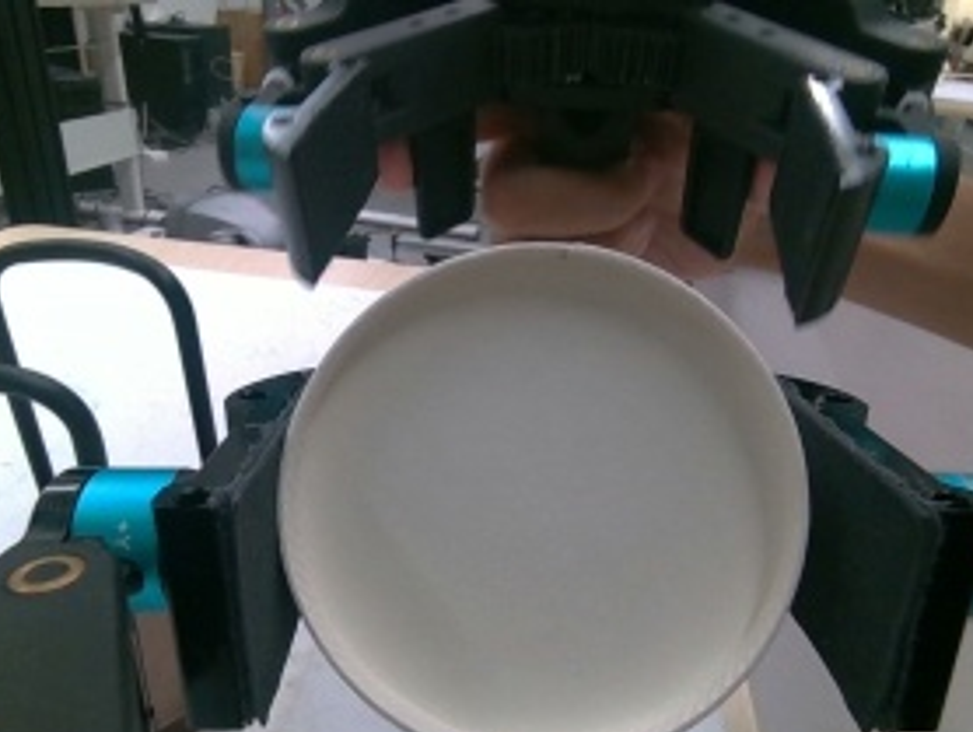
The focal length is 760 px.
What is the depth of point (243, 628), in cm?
7.5
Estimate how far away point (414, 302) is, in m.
0.083
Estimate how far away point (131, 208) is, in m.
2.569
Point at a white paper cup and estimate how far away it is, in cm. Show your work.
Location: (544, 495)
Endpoints: (281, 506), (806, 506)
Size in the image = 806 - 281 = 525 px
True size ≈ 5.5 cm
Depth = focal length × true size / size in the image = 760 × 5.5 / 525 = 8.0 cm
